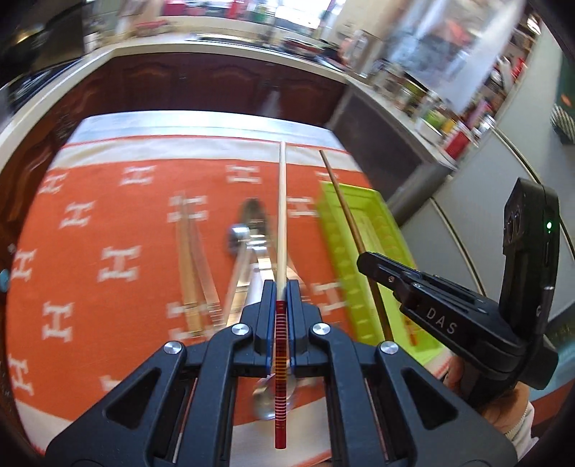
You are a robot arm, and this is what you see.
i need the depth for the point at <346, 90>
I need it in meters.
Approx. 0.950 m

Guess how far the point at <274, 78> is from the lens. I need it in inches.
Approx. 33.3 in

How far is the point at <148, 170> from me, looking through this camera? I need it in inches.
Approx. 11.8 in

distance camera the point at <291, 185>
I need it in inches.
Approx. 15.1 in

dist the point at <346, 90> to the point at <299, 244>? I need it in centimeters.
Approx. 101.4 cm

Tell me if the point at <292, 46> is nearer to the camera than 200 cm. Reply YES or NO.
YES

